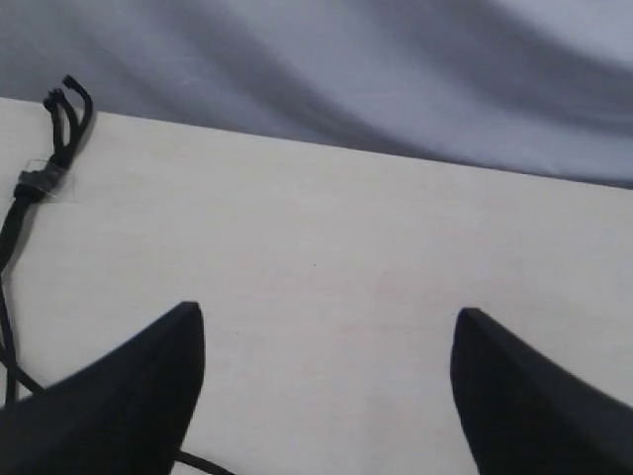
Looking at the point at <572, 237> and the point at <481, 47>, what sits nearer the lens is the point at <572, 237>.
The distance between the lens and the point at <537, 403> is 7.9 cm.
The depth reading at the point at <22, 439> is 6.0 cm.
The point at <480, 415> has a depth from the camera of 10.3 cm.
